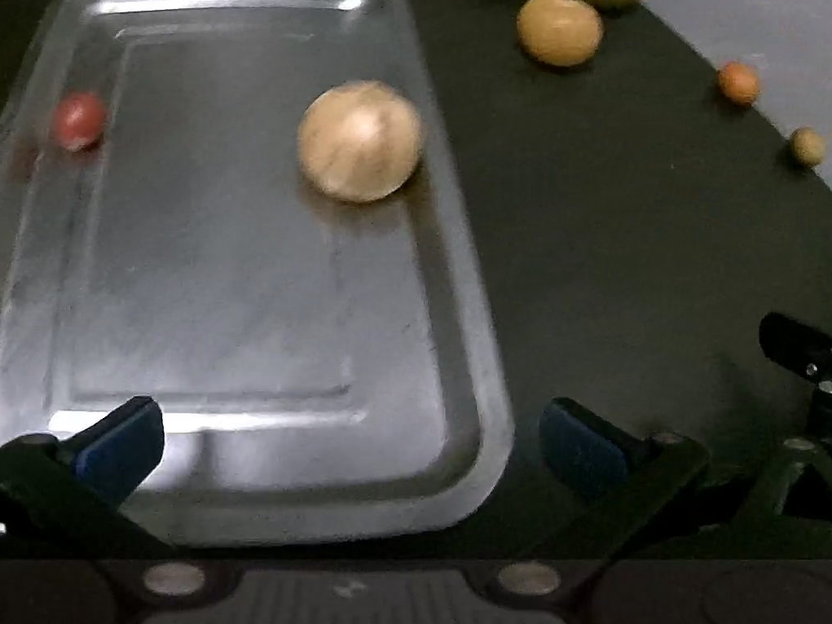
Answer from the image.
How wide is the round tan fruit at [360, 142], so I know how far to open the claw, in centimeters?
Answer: 5.2 cm
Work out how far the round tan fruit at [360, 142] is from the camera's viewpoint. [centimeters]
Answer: 23.3 cm
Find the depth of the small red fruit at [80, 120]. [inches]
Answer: 9.7 in
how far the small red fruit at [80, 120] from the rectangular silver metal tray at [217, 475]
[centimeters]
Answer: 16.4 cm
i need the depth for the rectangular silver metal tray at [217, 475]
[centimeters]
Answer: 19.4 cm
